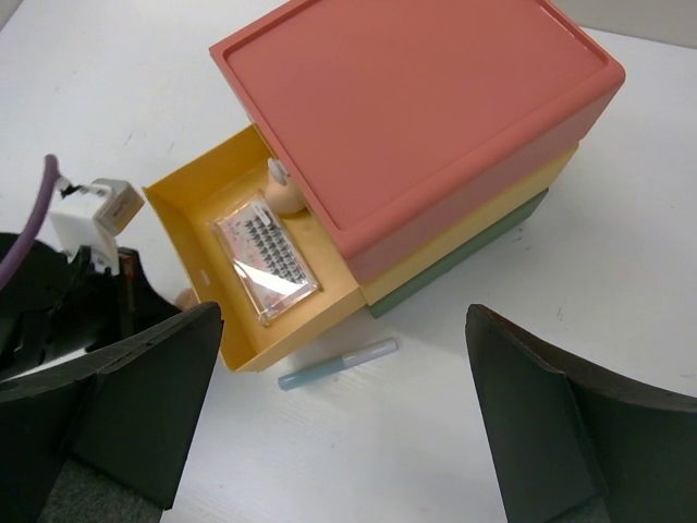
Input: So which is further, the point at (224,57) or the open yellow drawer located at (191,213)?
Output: The open yellow drawer located at (191,213), I'd say.
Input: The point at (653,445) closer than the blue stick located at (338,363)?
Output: yep
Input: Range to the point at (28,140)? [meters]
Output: Close to 0.571m.
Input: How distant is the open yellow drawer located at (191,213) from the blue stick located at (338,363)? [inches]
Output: Roughly 8.1in in a straight line.
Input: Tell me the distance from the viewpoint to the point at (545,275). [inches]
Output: Roughly 17.2in from the viewpoint.
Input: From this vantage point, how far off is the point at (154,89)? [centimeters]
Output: Roughly 57.1cm from the viewpoint.
